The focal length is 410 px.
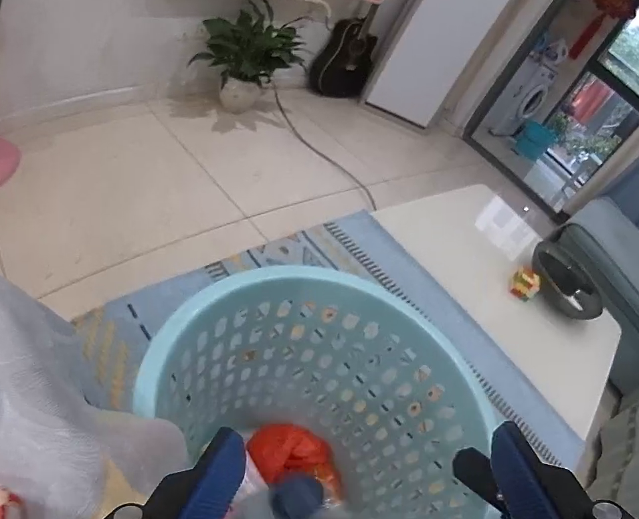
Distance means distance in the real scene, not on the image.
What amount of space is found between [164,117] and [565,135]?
3461 mm

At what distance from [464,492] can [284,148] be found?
5.296 ft

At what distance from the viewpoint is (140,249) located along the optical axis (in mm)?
1095

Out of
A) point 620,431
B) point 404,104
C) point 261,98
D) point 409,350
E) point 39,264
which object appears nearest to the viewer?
point 409,350

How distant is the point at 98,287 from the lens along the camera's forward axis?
961mm

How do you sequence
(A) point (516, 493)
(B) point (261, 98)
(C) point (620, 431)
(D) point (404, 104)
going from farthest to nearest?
(D) point (404, 104)
(B) point (261, 98)
(C) point (620, 431)
(A) point (516, 493)

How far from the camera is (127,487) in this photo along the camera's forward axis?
112 millimetres

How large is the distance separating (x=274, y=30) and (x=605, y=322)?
1.699 meters

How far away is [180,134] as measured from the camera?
1542mm

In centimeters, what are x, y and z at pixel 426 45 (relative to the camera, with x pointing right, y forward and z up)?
(56.5, 209.7, 125.7)

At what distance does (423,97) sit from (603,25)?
224.7 cm

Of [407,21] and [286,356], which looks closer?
[286,356]

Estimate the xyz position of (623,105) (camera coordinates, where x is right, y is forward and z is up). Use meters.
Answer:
(2.667, 2.824, 1.563)

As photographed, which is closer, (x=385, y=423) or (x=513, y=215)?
(x=385, y=423)

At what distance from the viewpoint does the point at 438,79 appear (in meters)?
2.238

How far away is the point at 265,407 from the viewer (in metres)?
0.424

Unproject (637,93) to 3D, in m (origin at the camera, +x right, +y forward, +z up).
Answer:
(2.745, 2.686, 1.672)

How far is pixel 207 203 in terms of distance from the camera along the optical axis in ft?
4.315

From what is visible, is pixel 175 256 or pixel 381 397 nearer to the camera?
pixel 381 397

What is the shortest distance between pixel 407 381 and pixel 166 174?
1.239 metres

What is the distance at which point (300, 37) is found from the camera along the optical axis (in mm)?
1972

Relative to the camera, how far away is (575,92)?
3.117 meters

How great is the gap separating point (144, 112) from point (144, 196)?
573 millimetres
